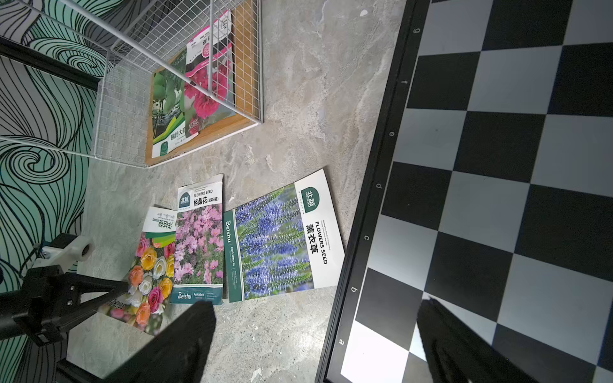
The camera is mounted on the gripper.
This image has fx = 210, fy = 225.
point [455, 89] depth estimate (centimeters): 15.6
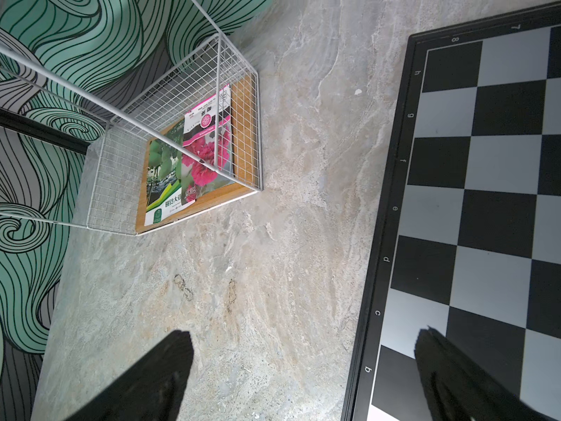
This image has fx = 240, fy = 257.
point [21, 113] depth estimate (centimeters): 68.5
